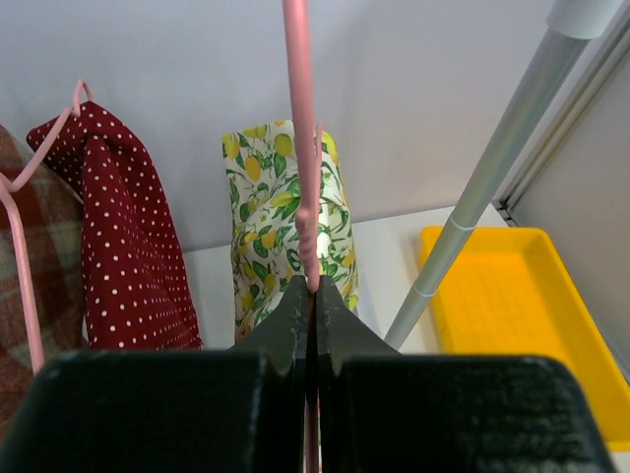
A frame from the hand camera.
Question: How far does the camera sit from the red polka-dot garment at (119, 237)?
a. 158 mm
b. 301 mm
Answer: b.

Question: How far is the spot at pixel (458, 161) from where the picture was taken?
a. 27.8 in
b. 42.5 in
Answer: a.

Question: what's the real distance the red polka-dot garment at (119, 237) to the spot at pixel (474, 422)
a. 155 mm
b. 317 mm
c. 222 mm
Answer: b.

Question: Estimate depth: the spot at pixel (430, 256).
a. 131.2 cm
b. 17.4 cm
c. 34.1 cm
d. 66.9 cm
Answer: c.

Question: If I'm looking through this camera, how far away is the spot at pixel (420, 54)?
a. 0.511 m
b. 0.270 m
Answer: a.

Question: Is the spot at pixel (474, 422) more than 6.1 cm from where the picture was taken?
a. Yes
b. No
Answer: b.

